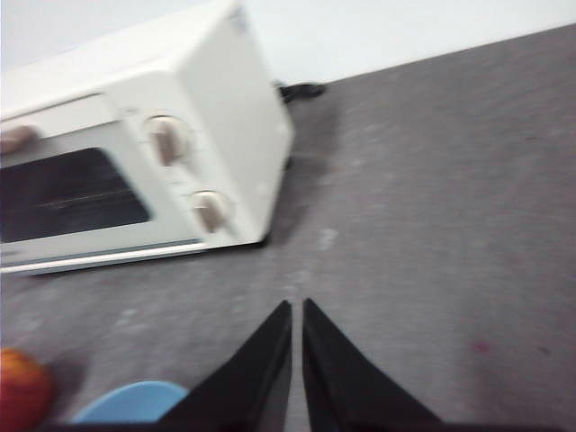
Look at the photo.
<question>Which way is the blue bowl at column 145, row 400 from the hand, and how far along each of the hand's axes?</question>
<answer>10.2 cm left, 14.5 cm down, 10.7 cm forward.</answer>
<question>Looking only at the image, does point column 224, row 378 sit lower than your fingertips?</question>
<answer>Yes.</answer>
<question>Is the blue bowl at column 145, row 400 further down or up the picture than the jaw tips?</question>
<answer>Down.</answer>
